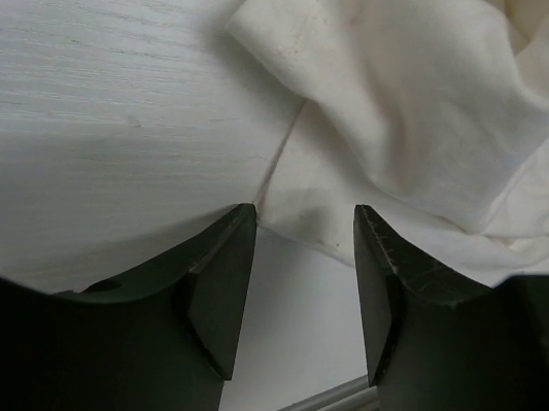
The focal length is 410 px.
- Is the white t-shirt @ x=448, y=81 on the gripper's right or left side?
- right
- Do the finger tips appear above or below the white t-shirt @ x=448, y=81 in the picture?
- below
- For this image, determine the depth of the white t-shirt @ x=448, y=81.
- 12 centimetres
